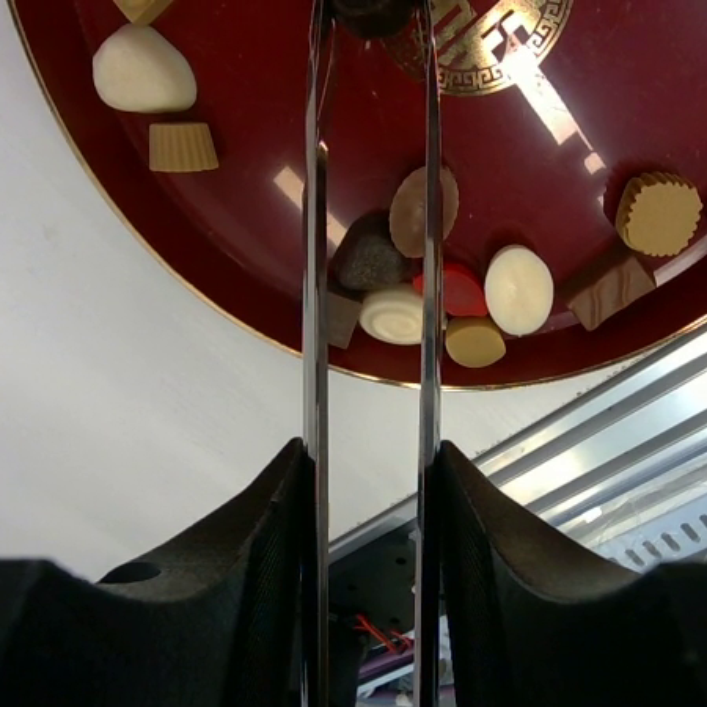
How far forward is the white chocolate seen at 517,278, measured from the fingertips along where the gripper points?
Roughly 10.6 cm
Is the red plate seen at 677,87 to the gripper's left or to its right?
Right
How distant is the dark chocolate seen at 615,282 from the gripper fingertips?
Roughly 14.7 cm
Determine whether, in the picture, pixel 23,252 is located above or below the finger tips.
Above
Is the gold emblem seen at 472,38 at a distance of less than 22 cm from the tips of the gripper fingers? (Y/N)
Y
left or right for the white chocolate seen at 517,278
Right
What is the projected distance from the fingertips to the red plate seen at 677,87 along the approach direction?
Roughly 13.8 cm
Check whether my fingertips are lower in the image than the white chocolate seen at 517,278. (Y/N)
Y
